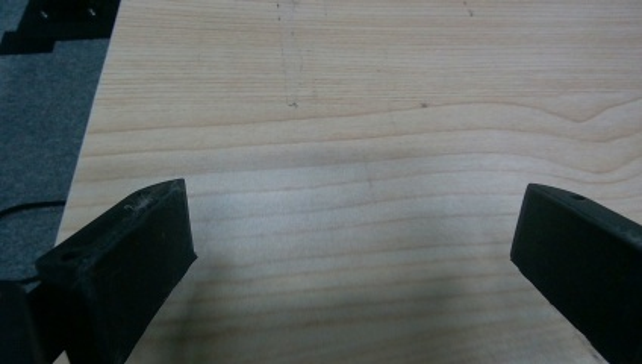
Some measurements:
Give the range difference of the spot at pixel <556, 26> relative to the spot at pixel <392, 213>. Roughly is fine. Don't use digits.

fifty millimetres

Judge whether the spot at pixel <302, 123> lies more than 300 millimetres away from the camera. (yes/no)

no

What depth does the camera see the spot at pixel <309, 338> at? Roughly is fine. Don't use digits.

ninety-seven millimetres

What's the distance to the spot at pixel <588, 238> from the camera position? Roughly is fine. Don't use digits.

sixty-nine millimetres

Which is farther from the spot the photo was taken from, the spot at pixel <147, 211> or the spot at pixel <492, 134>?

the spot at pixel <492, 134>

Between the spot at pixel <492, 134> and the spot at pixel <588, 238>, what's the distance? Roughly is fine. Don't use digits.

seventy-three millimetres

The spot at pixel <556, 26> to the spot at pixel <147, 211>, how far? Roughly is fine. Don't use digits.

two hundred three millimetres

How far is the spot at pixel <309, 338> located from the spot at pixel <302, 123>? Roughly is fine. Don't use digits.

seventy-eight millimetres

